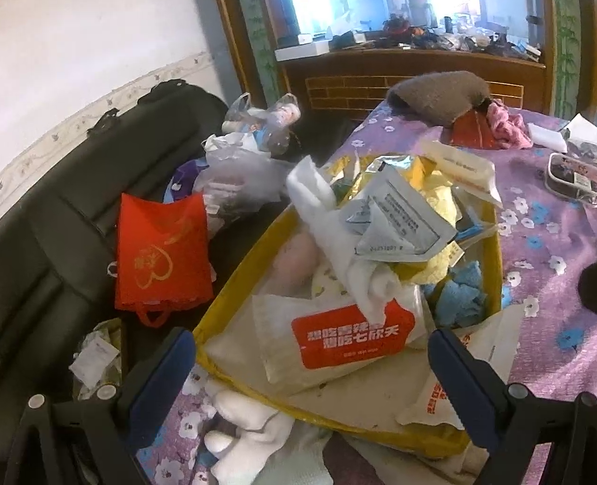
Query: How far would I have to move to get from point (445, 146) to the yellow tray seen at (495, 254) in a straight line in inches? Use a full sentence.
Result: Going straight from point (445, 146) to the yellow tray seen at (495, 254) covers 3.8in.
